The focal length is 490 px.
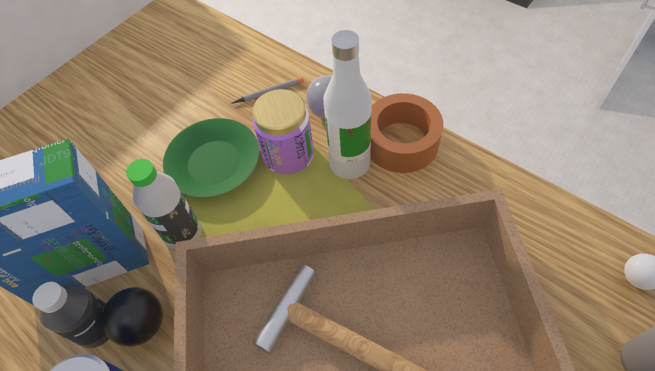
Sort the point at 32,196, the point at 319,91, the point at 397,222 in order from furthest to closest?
1. the point at 319,91
2. the point at 397,222
3. the point at 32,196

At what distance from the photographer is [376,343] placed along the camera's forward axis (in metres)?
0.579

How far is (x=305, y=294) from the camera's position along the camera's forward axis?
602 mm

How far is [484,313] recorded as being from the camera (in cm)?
59.0

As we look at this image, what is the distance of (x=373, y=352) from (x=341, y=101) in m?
0.290

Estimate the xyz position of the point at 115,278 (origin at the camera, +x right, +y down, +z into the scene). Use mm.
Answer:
(-281, 123, 647)

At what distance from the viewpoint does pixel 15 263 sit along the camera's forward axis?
550 mm

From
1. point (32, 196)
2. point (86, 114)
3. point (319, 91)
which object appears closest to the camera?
point (32, 196)

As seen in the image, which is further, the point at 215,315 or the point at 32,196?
the point at 215,315

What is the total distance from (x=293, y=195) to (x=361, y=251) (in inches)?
5.14

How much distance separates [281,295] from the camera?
59.5 centimetres

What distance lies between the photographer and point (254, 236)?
1.915 ft

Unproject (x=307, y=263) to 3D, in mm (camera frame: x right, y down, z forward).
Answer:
(-27, 102, 639)

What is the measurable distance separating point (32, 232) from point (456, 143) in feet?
1.840

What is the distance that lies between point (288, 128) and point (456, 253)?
0.890 ft

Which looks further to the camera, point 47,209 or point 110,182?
point 110,182

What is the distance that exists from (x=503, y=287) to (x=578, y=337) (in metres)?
0.097

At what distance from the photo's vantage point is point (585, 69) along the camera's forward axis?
6.222ft

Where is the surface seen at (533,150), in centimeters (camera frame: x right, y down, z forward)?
(72.0, -12.3, 170.9)

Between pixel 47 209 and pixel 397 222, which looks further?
pixel 397 222

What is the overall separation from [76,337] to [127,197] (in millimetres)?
220

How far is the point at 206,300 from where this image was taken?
2.035 feet

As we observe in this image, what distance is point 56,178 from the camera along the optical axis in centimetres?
48.7
